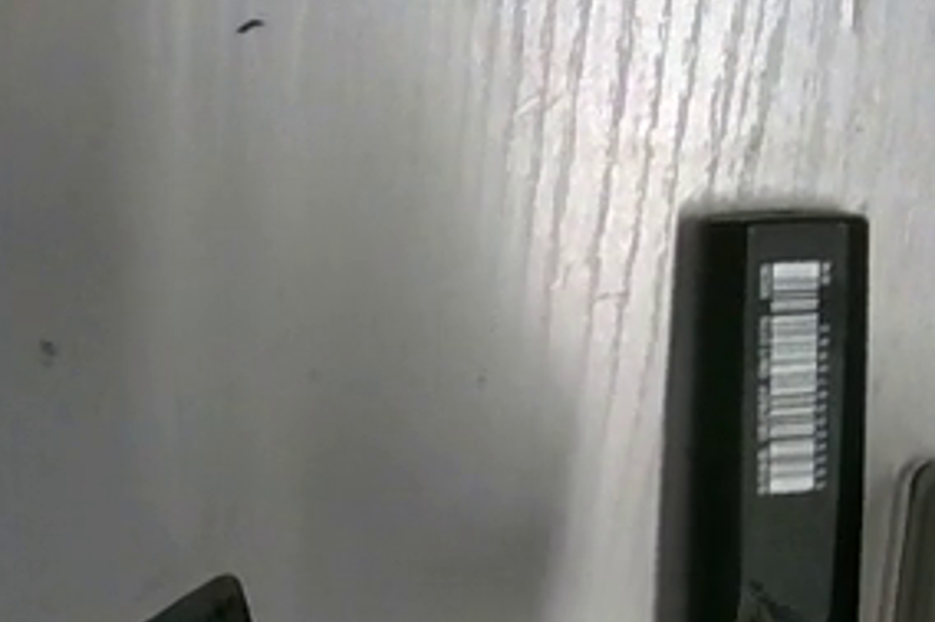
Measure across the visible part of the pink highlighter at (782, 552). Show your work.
Physical size ≈ 2.9 cm
Endpoints: (663, 547), (857, 556)
Apparent size = √((857 - 663)² + (556 - 547)²) = 194 px
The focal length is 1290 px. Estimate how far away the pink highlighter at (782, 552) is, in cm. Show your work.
Depth = focal length · physical size / apparent size = 1290 · 2.9 / 194 = 19.3 cm
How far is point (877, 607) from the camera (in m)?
0.207
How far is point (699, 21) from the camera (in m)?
0.173
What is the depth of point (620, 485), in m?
0.193
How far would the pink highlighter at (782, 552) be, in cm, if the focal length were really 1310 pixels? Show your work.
Depth = focal length · physical size / apparent size = 1310 · 2.9 / 194 = 19.6 cm
